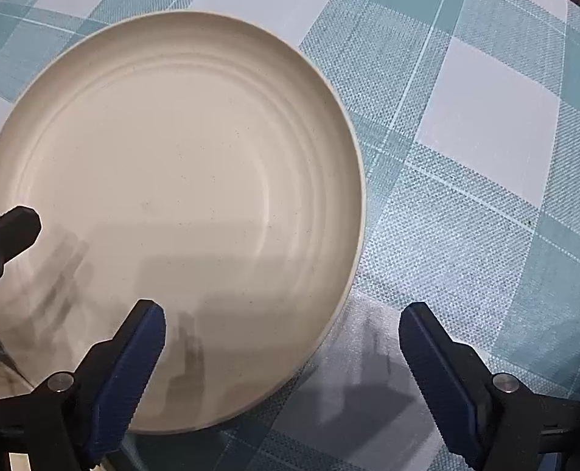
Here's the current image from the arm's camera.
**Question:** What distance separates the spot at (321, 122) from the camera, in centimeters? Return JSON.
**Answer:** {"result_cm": 15.1}

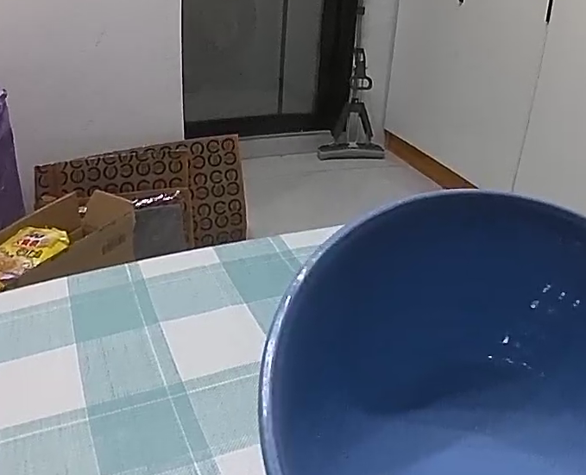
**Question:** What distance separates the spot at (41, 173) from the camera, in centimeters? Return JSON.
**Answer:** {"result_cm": 110.3}

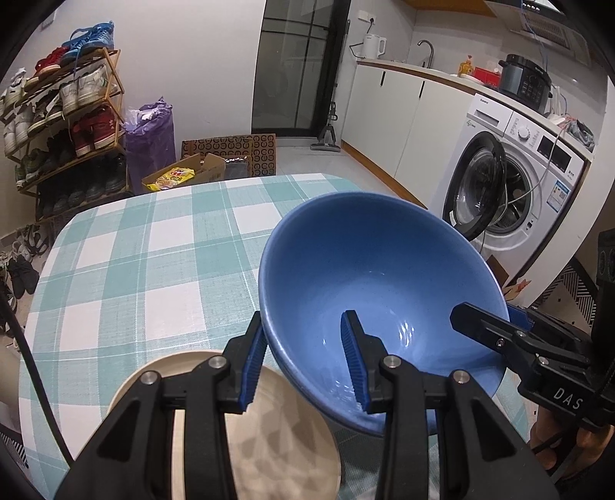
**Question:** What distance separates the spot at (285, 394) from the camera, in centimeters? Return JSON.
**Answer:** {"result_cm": 17.9}

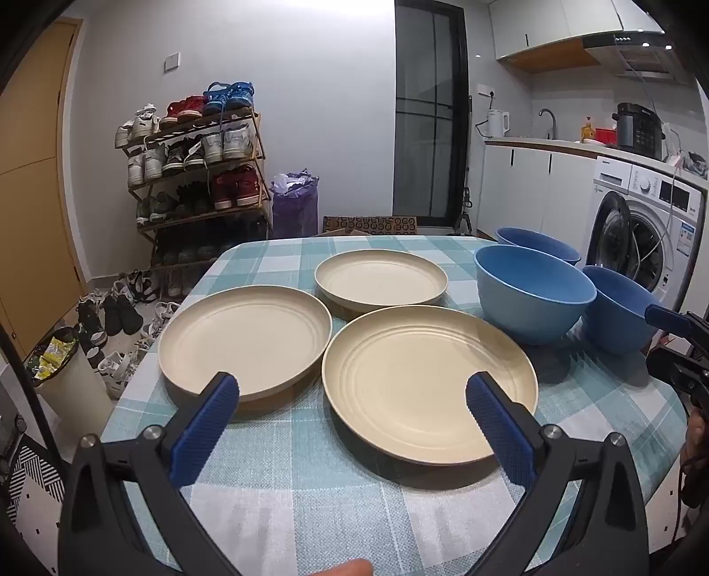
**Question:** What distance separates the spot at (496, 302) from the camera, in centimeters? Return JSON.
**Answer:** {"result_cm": 25.7}

